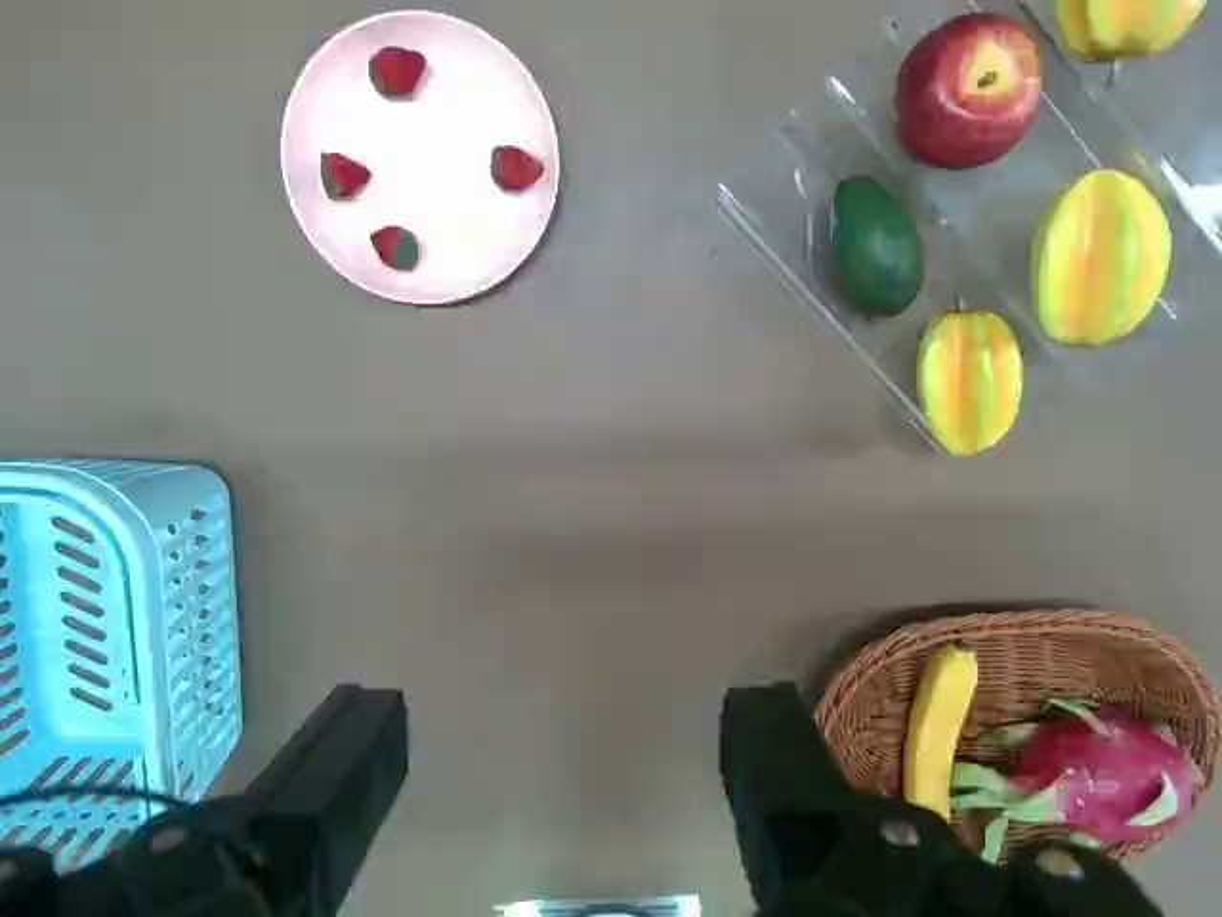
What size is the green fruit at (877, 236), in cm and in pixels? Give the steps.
True size ≈ 8.9 cm
Endpoints: (877, 182), (877, 316)
Apparent size = 316 - 182 = 134 px
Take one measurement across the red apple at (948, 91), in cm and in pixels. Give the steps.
True size ≈ 7.4 cm
Endpoints: (896, 91), (1039, 91)
Apparent size = 1039 - 896 = 143 px
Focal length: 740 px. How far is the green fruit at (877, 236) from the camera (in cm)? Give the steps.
Distance from the camera = focal length × true size / apparent size = 740 × 8.9 / 134 = 49.1 cm
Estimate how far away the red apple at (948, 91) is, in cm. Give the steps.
Distance from the camera = focal length × true size / apparent size = 740 × 7.4 / 143 = 38.3 cm
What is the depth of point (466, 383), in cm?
58.4
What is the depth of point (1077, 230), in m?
0.432
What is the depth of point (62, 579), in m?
0.600
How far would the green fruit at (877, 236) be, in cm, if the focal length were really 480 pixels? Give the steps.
Distance from the camera = focal length × true size / apparent size = 480 × 8.9 / 134 = 31.9 cm
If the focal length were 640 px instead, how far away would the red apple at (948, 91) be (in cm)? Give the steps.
Distance from the camera = focal length × true size / apparent size = 640 × 7.4 / 143 = 33.1 cm
